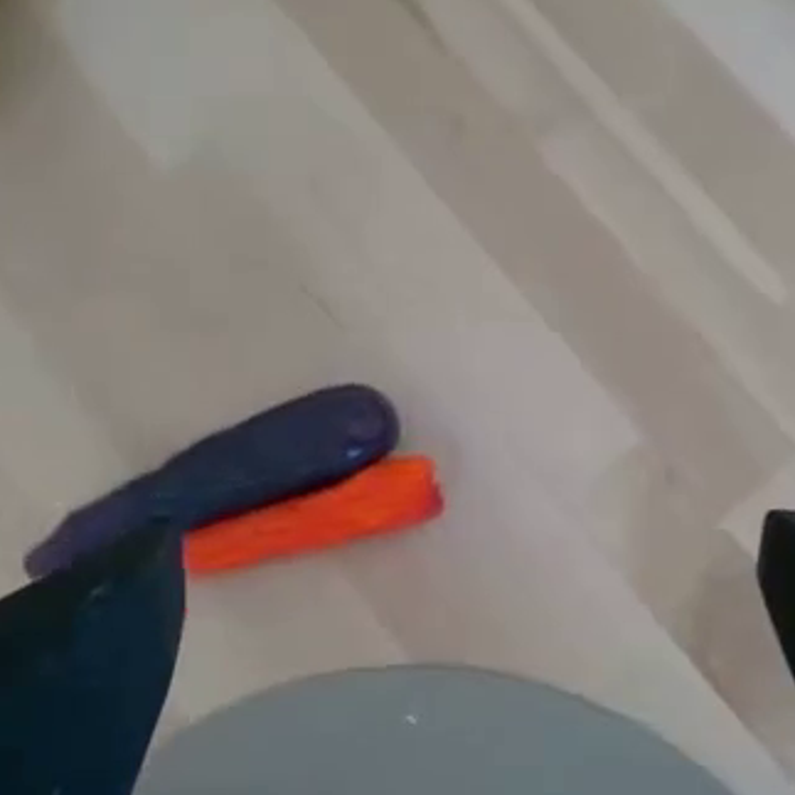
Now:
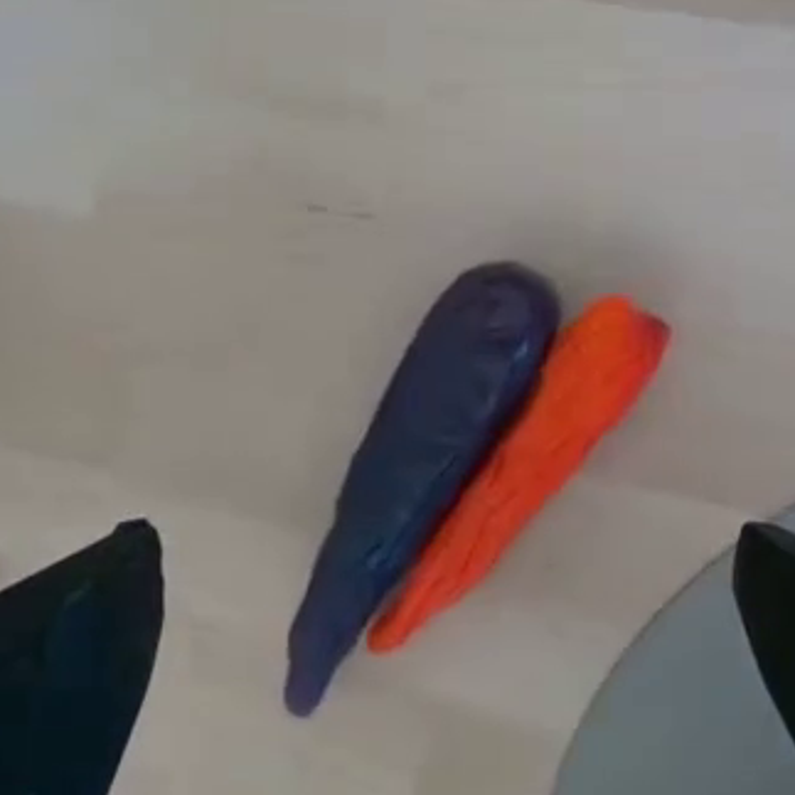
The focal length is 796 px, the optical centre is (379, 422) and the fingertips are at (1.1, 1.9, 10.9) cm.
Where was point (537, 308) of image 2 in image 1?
[383, 435]
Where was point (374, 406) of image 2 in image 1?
[239, 421]
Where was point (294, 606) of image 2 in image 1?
[79, 504]
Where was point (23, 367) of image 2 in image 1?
[32, 216]
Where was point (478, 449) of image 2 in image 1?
[285, 490]
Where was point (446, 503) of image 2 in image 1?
[238, 509]
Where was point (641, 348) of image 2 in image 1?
[421, 502]
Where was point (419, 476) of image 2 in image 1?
[233, 478]
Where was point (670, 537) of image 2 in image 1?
[354, 635]
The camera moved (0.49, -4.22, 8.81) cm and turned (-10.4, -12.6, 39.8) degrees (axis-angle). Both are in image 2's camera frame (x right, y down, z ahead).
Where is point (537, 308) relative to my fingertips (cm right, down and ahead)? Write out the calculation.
Same point in image 1: (383, 435)
Lens distortion: small
Without the rotation = (383, 435) rotated by (10.4, 12.6, -39.8) degrees = (507, 233)
Shift in y = 233 - 308 = -75 px
Pixels from centre = 233 - 422 = -189 px
Depth = (focal length * move down - pixels from centre * move ahead) / shift = (796 * (-4.22) - (-189) * 8.81) / (-75) = (-3359.12 - (-1665.09)) / (-75) = -1694.03 / (-75) = 22.6 cm
Right of the camera = (x - centre x) * depth / focal length = (537 - 379) * 22.6 / 796 = 4.5 cm
Down from the camera = (y - centre y) * depth / focal length = (308 - 422) * 22.6 / 796 = -3.2 cm
From the fingertips = (right, down, depth) - fingertips = (4.5, -3.2, 22.6) - (1.1, 1.9, 10.9) = (3.4, -5.1, 11.7) cm
Would the fingertips close on that exact spot? no
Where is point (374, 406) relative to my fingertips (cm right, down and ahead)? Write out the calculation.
Same point in image 1: (239, 421)
Lens distortion: small
Without the rotation = (239, 421) rotated by (10.4, 12.6, -39.8) degrees = (385, 318)
Shift in y = 318 - 406 = -88 px
Pixels from centre = 318 - 422 = -104 px
Depth = (focal length * move down - pixels from centre * move ahead) / shift = (796 * (-4.22) - (-104) * 8.81) / (-88) = (-3359.12 - (-916.24)) / (-88) = -2442.88 / (-88) = 27.8 cm
Right of the camera = (x - centre x) * depth / focal length = (374 - 379) * 27.8 / 796 = -0.2 cm
Down from the camera = (y - centre y) * depth / focal length = (406 - 422) * 27.8 / 796 = -0.6 cm
From the fingertips = (right, down, depth) - fingertips = (-0.2, -0.6, 27.8) - (1.1, 1.9, 10.9) = (-1.3, -2.5, 16.9) cm
Would the fingertips close on that exact spot? no
